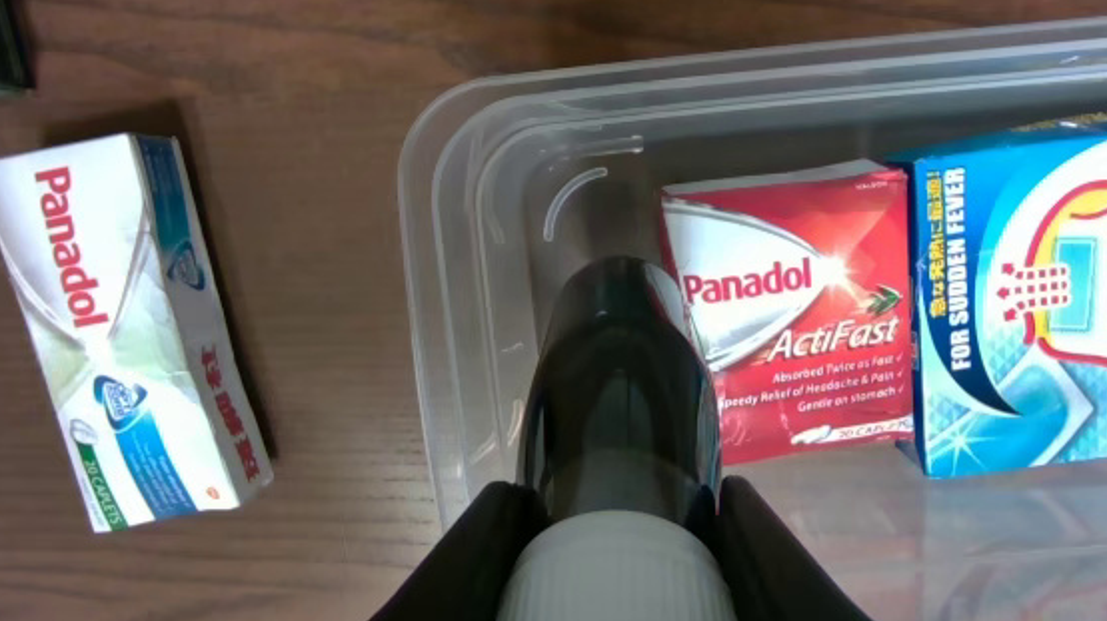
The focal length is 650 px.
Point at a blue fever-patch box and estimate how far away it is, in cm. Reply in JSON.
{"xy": [1072, 260], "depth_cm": 19.0}
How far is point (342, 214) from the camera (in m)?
0.217
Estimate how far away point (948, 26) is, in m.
0.210
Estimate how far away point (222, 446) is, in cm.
20.1
